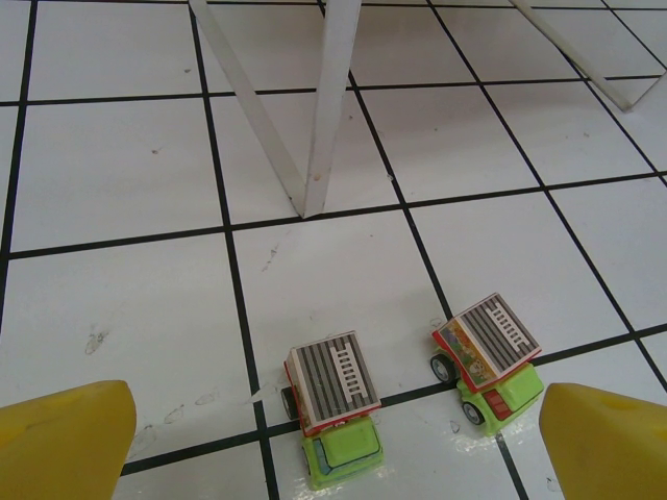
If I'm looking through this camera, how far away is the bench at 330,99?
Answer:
0.155 m
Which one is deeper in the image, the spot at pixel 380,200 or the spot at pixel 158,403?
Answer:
the spot at pixel 380,200
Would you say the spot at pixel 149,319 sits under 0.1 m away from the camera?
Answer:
no
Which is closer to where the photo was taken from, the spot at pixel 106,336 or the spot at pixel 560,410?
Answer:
the spot at pixel 560,410
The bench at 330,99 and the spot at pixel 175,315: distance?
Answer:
0.115 m
